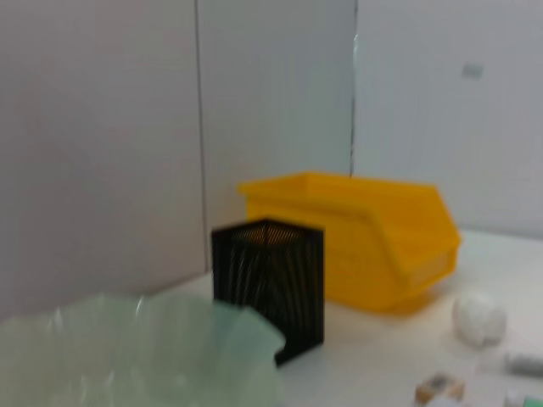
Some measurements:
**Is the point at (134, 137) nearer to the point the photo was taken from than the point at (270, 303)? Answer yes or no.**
No.

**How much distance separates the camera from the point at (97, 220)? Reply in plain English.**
The point at (97, 220) lies at roughly 524 millimeters from the camera.

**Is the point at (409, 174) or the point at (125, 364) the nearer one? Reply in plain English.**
Of the point at (409, 174) and the point at (125, 364), nearest the camera position is the point at (125, 364).

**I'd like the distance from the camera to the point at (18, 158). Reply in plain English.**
The camera's distance to the point at (18, 158) comes out to 452 millimeters.

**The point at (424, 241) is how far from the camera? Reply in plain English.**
Relative to the camera, the point at (424, 241) sits at a depth of 609 millimeters.

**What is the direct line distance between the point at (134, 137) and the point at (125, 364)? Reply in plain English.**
The point at (134, 137) and the point at (125, 364) sit about 238 millimeters from each other.

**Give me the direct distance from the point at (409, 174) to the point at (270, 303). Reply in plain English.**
Between the point at (409, 174) and the point at (270, 303), the distance is 581 millimeters.

